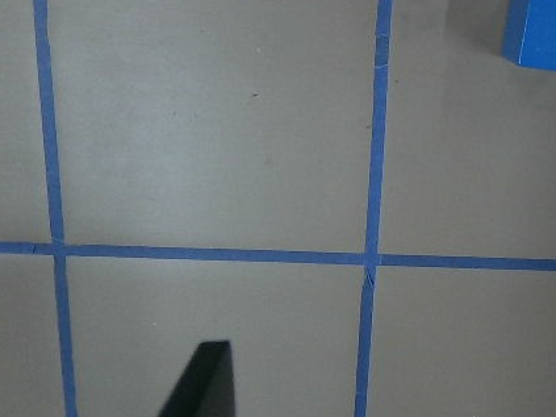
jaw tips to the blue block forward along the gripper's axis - 25cm
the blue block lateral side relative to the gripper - Right
